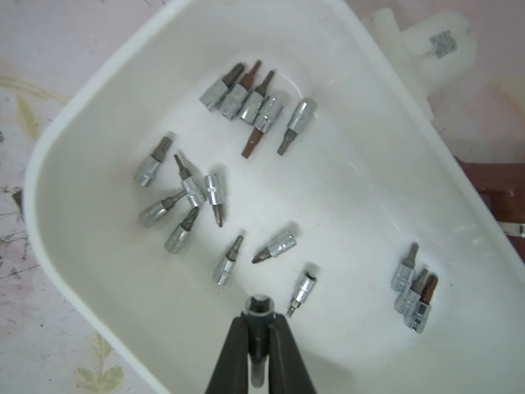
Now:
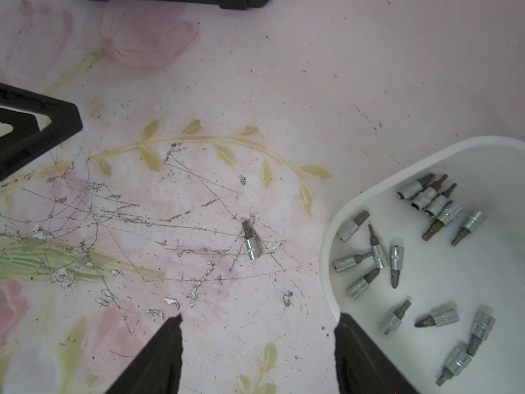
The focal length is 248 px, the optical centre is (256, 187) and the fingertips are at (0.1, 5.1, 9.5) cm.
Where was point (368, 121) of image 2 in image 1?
[147, 4]
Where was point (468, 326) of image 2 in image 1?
[314, 244]
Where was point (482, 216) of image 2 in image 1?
[309, 108]
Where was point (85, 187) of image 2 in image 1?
out of view
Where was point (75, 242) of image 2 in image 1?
out of view
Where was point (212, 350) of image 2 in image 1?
[35, 354]
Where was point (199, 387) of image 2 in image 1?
out of view
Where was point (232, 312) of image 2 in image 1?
[44, 306]
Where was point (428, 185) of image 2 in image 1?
[236, 82]
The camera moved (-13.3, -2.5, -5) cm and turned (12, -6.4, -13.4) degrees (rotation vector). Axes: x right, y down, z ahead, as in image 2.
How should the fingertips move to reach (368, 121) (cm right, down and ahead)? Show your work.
Same point in image 1: (147, 4)
Lens distortion: small
Corrected for the turn = (147, 4) rotated by (-12, 6.4, 13.4) degrees = (222, 65)
Shift in x = 222 − 368 = -146 px
Pixels from centre = 222 − 256 = -34 px
Depth = (focal length × move right − pixels from centre × move ahead) / shift = (248 × (-13.3) − (-34) × (-5)) / (-146) = (-3298.4 − 170) / (-146) = -3468.4 / (-146) = 23.8 cm
Right of the camera ≈ 10.8 cm
Down from the camera ≈ -5.9 cm
Offset = (right, down, depth) − fingertips = (10.8, -5.9, 23.8) − (0.1, 5.1, 9.5) = (10.7, -11.0, 14.3) cm
Between the fingers? no
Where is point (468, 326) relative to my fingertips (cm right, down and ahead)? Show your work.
Same point in image 1: (314, 244)
Lens distortion: small
Corrected for the turn = (314, 244) rotated by (-12, 6.4, 13.4) degrees = (327, 322)
Shift in x = 327 − 468 = -141 px
Pixels from centre = 327 − 256 = 71 px
Depth = (focal length × move right − pixels from centre × move ahead) / shift = (248 × (-13.3) − 71 × (-5)) / (-141) = (-3298.4 − (-355)) / (-141) = -2943.4 / (-141) = 20.9 cm
Right of the camera ≈ 17.9 cm
Down from the camera ≈ 11.0 cm
Offset = (right, down, depth) − fingertips = (17.9, 11.0, 20.9) − (0.1, 5.1, 9.5) = (17.8, 5.9, 11.4) cm
Between the fingers? no
